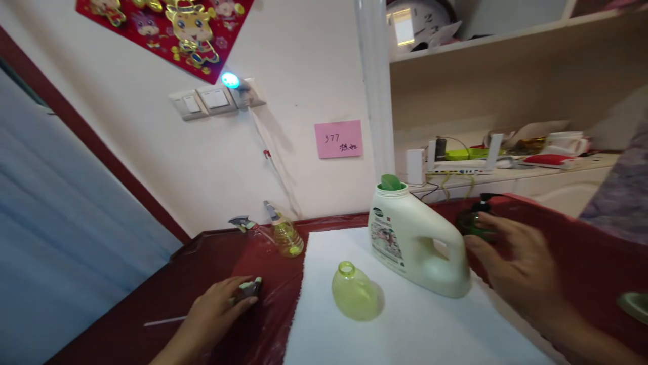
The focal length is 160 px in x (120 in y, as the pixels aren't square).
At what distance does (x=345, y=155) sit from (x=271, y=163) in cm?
24.4

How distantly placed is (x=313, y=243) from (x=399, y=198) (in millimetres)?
347

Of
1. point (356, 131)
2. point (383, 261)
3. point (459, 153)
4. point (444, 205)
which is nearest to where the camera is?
point (383, 261)

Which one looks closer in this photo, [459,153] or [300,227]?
[300,227]

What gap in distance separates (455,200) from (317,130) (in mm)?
605

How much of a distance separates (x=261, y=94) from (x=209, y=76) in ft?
0.454

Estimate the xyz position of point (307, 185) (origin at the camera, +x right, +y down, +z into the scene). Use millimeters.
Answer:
(-42, 16, 577)

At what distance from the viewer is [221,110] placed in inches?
18.24

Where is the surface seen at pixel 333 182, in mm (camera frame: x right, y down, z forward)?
(53, 0, 566)

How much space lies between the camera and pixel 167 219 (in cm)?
66.0

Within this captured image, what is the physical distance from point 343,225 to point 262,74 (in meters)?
0.639

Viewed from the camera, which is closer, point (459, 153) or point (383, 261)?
point (383, 261)

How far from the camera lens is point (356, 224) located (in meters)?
0.556

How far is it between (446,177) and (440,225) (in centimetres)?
49.1

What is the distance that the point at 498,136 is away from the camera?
53.0 centimetres

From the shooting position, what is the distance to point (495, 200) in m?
0.544

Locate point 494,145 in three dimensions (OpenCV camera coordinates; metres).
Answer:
(0.601, -0.166, 0.546)

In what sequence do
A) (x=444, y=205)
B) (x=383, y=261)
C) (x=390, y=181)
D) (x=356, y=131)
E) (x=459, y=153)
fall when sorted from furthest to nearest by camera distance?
(x=459, y=153)
(x=444, y=205)
(x=356, y=131)
(x=383, y=261)
(x=390, y=181)

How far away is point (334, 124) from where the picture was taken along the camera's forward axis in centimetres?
47.5

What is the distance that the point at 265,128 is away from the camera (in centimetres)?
48.5

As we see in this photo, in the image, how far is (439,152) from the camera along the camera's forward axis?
79.4 cm

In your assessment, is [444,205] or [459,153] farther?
[459,153]

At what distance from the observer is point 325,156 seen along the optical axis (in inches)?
20.52
